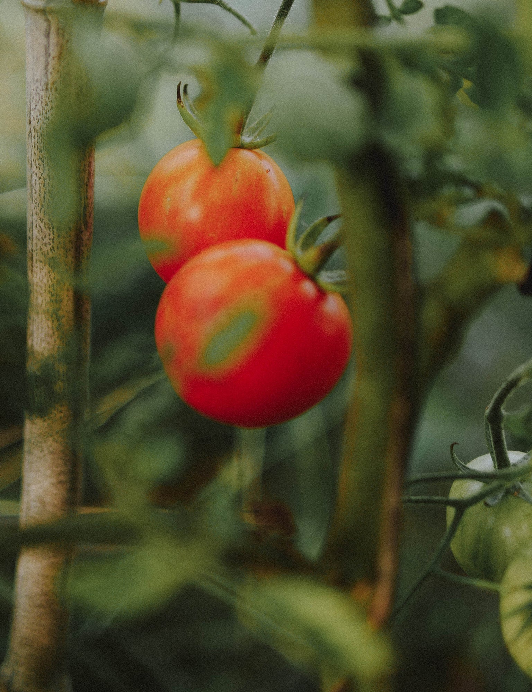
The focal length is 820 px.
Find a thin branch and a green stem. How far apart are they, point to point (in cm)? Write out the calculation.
Thin branch: pixel (432, 562), depth ≈ 24.3 cm
Green stem: pixel (376, 379), depth ≈ 18.9 cm
Difference across the image ≈ 6.1 cm
Depth difference = 24.3 - 18.9 = 5.4 cm
Straight-line distance = √(difference across the image² + depth difference²) = √(6.1² + 5.4²) = 8.1 cm
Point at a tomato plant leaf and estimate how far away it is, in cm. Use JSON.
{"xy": [316, 628], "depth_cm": 17.9}
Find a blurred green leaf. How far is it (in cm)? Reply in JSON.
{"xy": [137, 576], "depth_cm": 19.1}
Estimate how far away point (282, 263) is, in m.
0.244
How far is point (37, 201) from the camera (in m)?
0.263
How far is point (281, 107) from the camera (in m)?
0.167
